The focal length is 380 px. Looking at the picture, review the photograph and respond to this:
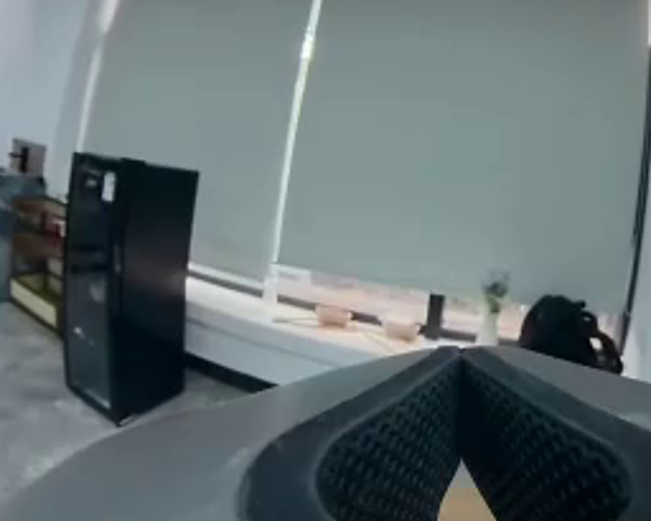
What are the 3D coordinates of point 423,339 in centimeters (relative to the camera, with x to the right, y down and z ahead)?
(44.9, 39.0, 184.5)

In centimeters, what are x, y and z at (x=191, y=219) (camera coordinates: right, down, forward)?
(-59.8, -16.4, 178.0)

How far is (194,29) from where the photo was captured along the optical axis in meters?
2.140

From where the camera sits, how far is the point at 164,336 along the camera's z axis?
179.3cm

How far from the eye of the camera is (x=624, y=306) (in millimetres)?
1420

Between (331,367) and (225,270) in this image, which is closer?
(331,367)

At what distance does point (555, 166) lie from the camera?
1.430 m

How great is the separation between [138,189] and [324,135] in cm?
87.1

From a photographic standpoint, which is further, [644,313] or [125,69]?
[125,69]

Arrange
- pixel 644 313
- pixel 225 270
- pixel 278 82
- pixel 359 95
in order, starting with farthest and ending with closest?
pixel 225 270, pixel 278 82, pixel 359 95, pixel 644 313

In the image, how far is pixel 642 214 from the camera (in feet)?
4.299

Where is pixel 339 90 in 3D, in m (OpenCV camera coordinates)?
(0.037, -0.826, 1.790)

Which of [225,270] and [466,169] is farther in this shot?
[225,270]

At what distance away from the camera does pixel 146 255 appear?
1.606 metres

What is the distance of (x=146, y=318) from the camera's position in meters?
1.680

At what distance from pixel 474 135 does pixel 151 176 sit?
1364mm

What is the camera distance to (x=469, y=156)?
1584 millimetres

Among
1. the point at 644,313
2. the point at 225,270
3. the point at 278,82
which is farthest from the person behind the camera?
the point at 225,270

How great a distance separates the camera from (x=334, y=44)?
1763 mm

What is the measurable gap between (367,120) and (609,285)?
54.32 inches

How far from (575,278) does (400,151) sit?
3.296ft

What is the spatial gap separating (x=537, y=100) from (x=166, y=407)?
2.173 metres

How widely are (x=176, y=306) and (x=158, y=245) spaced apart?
31.5 cm
